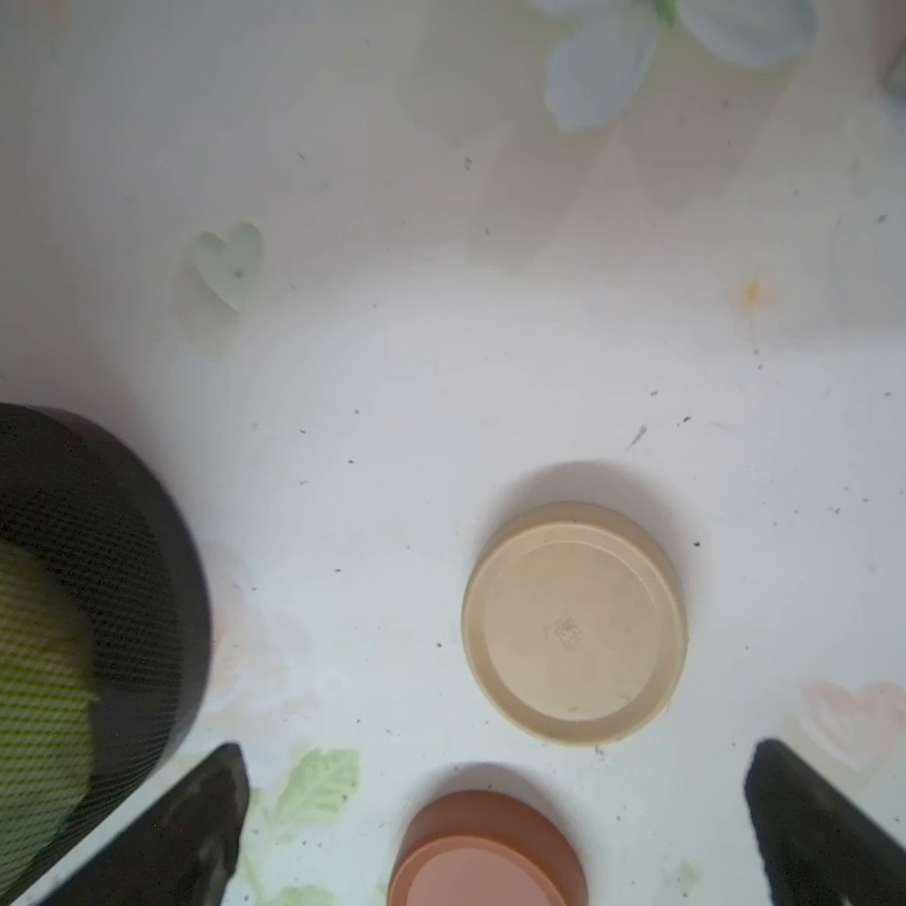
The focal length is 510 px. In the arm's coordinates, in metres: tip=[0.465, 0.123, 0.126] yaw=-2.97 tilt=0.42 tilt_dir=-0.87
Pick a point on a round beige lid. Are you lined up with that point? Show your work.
Round beige lid: pixel (573, 624)
Where the gripper would land: (558, 592)
Gap right in the image ≈ 0.006 m
Gap up in the image ≈ -0.011 m
Image right, in the arm's axes = (cos(yaw), sin(yaw)) = (cos(-2.97), sin(-2.97)) = (-0.985, -0.171)
Image up, in the arm's axes = (-sin(yaw), cos(yaw)) = (0.171, -0.985)
Move = gap right * image right + gap up * image up = 0.006 * (-0.985, -0.171) + (-0.011) * (0.171, -0.985) = (-0.008, 0.010) m
Target = tip + move = (0.465, 0.123) + (-0.008, 0.010) = (0.457, 0.133) m
Distance to move = sqrt((-0.008)^2 + 0.010^2) = 0.013 m
Lined up (within 0.02 m)? 0.013 < 0.02, so yes
